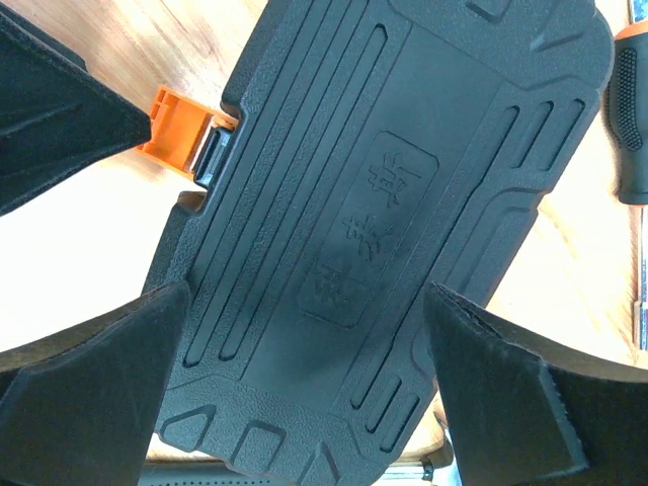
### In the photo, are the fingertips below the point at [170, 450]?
No

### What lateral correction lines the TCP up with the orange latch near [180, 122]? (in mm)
Left: 63 mm

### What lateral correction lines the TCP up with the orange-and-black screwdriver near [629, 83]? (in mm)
Right: 169 mm

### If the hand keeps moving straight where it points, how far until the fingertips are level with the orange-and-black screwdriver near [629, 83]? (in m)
0.115 m

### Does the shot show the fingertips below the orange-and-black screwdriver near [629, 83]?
Yes

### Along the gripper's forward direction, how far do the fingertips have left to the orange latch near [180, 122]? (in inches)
3.5 in

